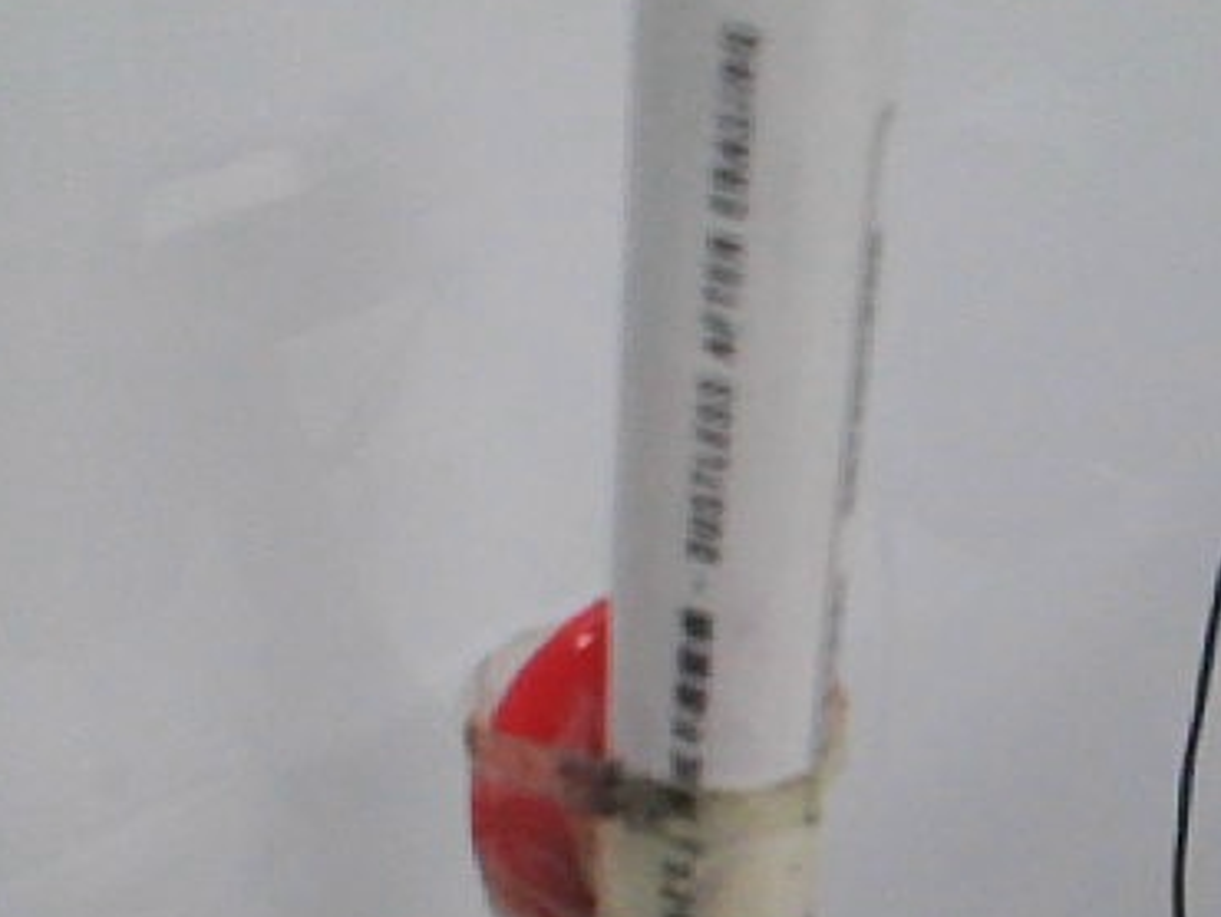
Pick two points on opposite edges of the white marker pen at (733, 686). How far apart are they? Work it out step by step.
Physical size ≈ 1.3 cm
Opposite edges: (613, 675), (830, 696)
Apparent size = √((830 − 613)² + (696 − 675)²) = 218 px
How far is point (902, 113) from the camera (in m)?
0.19
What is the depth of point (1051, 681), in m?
0.24
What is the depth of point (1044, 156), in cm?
20.5
